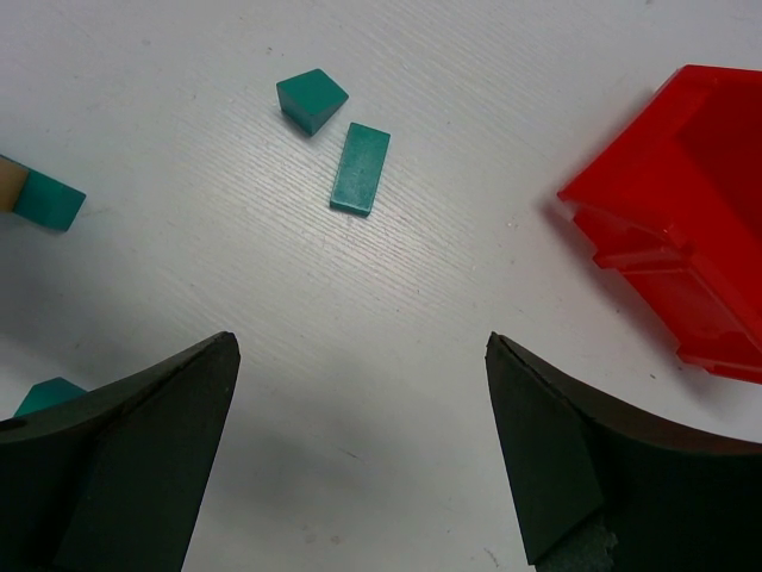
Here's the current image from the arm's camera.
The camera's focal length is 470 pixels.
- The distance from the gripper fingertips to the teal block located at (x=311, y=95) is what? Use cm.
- 17 centimeters away.
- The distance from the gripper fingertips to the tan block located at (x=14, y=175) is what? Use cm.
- 20 centimeters away.
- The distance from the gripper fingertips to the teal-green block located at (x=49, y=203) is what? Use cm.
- 20 centimeters away.
